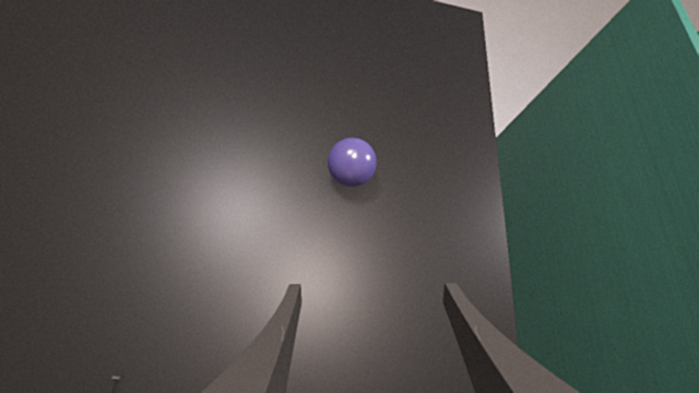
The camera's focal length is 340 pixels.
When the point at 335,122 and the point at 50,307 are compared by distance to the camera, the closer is the point at 50,307.
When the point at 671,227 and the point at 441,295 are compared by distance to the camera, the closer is the point at 441,295.
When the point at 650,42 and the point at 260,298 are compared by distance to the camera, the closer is the point at 260,298.
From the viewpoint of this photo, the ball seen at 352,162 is 17 inches away.
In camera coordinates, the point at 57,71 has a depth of 19 inches.
